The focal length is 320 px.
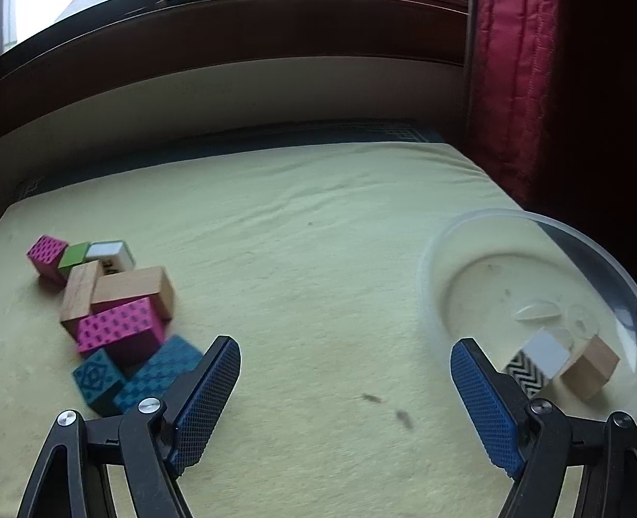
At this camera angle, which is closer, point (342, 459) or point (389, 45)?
point (342, 459)

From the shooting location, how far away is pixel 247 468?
139mm

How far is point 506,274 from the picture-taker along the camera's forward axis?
24.1cm

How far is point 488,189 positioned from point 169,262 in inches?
14.33

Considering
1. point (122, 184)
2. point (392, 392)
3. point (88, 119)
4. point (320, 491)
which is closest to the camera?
point (320, 491)

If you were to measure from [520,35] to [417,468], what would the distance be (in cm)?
49.3

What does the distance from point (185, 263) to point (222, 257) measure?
34 mm

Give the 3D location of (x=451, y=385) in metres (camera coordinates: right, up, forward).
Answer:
(0.080, -0.079, 0.172)

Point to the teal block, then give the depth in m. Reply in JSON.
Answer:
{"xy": [157, 372], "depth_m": 0.151}

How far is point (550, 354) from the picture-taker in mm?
148

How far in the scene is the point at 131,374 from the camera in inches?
6.94

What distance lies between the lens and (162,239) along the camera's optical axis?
0.277m

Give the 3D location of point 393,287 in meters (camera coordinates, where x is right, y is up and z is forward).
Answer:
(0.056, -0.022, 0.234)

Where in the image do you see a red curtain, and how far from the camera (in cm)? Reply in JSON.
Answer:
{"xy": [513, 59], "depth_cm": 31.2}

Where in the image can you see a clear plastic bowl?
[586, 240]

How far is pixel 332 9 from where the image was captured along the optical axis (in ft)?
1.240

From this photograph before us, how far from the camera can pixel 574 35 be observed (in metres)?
0.217

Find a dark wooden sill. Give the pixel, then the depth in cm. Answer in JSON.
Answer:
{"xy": [219, 33], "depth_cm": 37.2}

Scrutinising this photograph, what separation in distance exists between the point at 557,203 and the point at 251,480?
1.638 feet

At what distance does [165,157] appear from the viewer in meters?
0.406

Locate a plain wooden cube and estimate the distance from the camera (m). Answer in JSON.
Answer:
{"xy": [588, 369], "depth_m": 0.141}

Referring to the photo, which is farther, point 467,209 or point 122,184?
point 122,184
